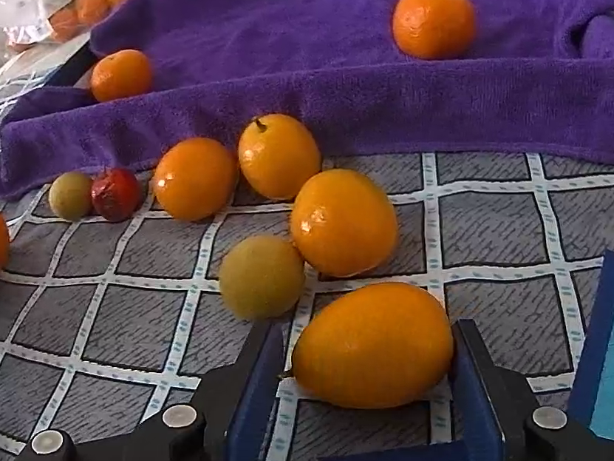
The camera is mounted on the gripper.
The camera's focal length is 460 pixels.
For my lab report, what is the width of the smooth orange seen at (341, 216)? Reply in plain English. The smooth orange seen at (341, 216) is roughly 3.1cm across.
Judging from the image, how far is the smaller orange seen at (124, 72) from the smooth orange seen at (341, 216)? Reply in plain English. Going straight from the smaller orange seen at (124, 72) to the smooth orange seen at (341, 216) covers 18.8cm.
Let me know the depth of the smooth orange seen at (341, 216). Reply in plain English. Along the camera's viewing axis, the smooth orange seen at (341, 216) is 13.4cm out.
